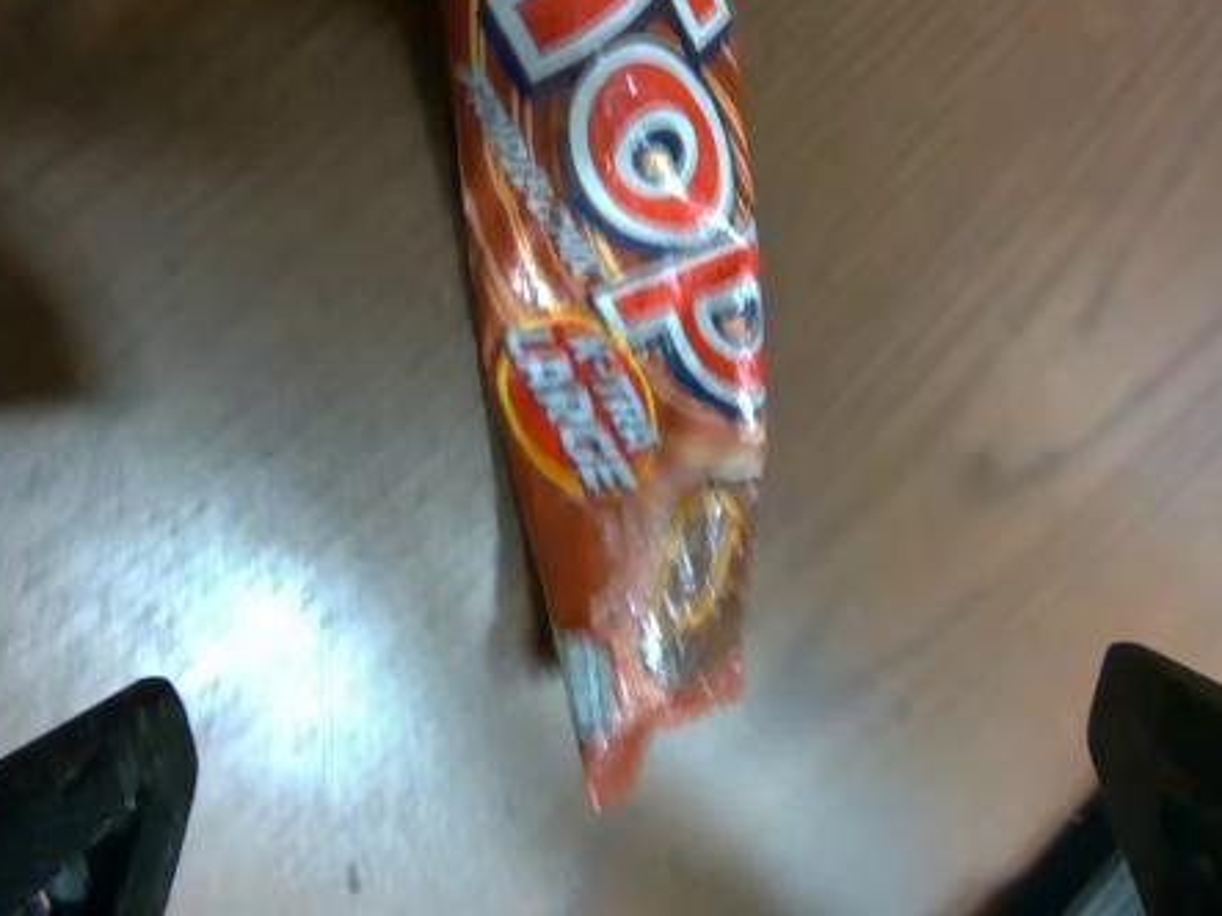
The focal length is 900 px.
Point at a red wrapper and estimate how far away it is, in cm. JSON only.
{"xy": [591, 51], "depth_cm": 11.8}
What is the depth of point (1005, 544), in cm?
25.1
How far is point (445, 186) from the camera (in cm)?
13.8
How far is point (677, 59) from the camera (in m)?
0.12
